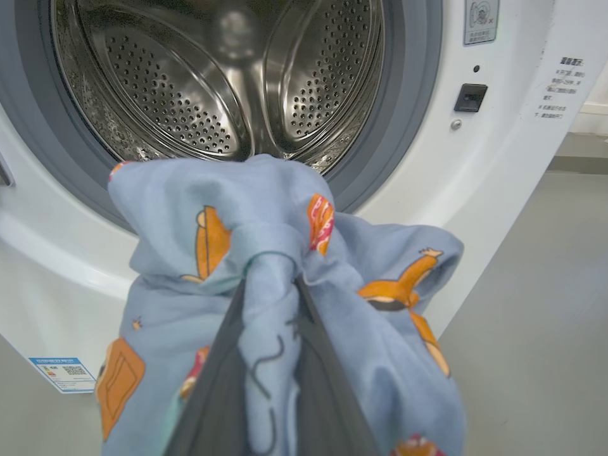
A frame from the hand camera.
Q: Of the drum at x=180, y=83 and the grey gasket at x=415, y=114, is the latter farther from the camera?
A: Nope.
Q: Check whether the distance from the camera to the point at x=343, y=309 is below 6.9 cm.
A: Nope.
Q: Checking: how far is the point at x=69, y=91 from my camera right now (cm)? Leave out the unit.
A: 25.9
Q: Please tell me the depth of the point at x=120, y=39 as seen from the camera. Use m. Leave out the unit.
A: 0.455
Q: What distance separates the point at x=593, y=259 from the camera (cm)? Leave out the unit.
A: 83.2
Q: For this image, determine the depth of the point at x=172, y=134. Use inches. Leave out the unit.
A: 22.1
